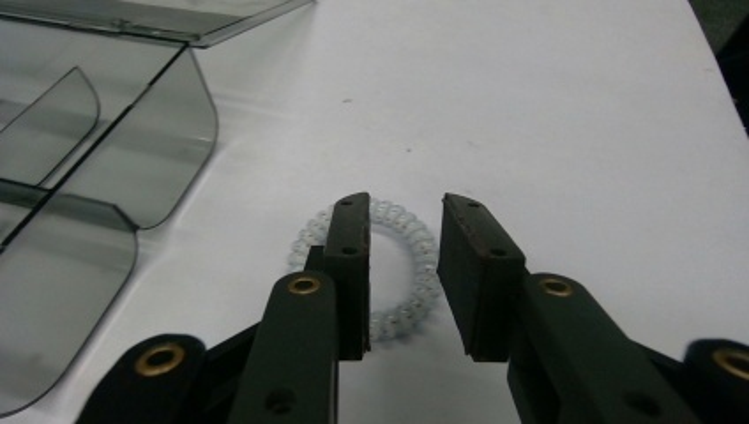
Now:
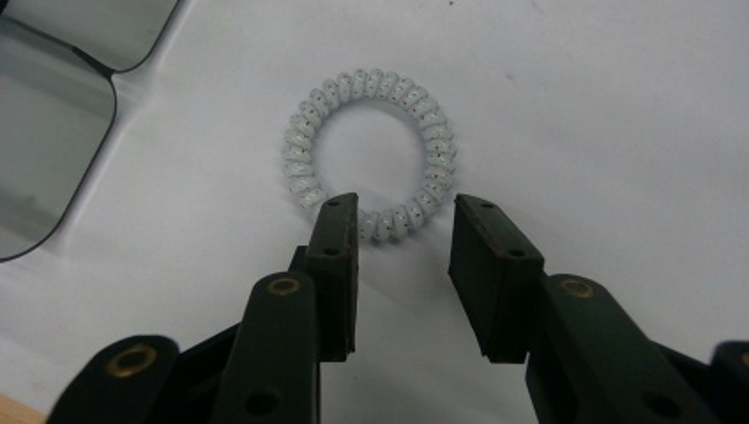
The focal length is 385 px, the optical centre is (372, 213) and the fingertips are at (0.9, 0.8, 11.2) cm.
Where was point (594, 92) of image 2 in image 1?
[537, 192]
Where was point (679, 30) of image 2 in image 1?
[582, 145]
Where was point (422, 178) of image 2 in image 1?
[415, 276]
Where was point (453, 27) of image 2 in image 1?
[414, 165]
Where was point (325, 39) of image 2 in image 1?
[315, 186]
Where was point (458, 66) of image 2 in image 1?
[425, 190]
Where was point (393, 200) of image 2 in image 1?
[393, 301]
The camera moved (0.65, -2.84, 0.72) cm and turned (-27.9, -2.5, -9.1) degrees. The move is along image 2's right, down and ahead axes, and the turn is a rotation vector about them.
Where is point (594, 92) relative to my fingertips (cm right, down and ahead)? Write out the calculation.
Same point in image 1: (537, 192)
Lens distortion: small
Without the rotation = (537, 192) rotated by (27.9, 2.5, 9.1) degrees = (602, 15)
Shift in y = 15 - 92 = -77 px
Pixels from centre = 15 - 213 = -198 px
Depth = (focal length * move down - pixels from centre * move ahead) / shift = (385 * (-2.84) - (-198) * 0.72) / (-77) = (-1093.4 - (-142.56)) / (-77) = -950.84 / (-77) = 12.3 cm
Right of the camera = (x - centre x) * depth / focal length = (594 - 372) * 12.3 / 385 = 7.1 cm
Down from the camera = (y - centre y) * depth / focal length = (92 - 213) * 12.3 / 385 = -3.9 cm
Offset = (right, down, depth) - fingertips = (7.1, -3.9, 12.3) - (0.9, 0.8, 11.2) = (6.2, -4.7, 1.1) cm
Would closing now pinch that exact spot? no
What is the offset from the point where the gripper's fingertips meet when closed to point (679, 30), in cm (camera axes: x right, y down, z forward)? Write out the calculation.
Same point in image 1: (582, 145)
Lens distortion: small
Without the rotation = (582, 145) rotated by (27.9, 2.5, 9.1) degrees = (682, -42)
Shift in y = -42 - 30 = -72 px
Pixels from centre = -42 - 213 = -255 px
Depth = (focal length * move down - pixels from centre * move ahead) / shift = (385 * (-2.84) - (-255) * 0.72) / (-72) = (-1093.4 - (-183.6)) / (-72) = -909.8 / (-72) = 12.6 cm
Right of the camera = (x - centre x) * depth / focal length = (679 - 372) * 12.6 / 385 = 10.0 cm
Down from the camera = (y - centre y) * depth / focal length = (30 - 213) * 12.6 / 385 = -6.0 cm
Offset = (right, down, depth) - fingertips = (10.0, -6.0, 12.6) - (0.9, 0.8, 11.2) = (9.1, -6.8, 1.4) cm
Would closing now pinch that exact spot? no
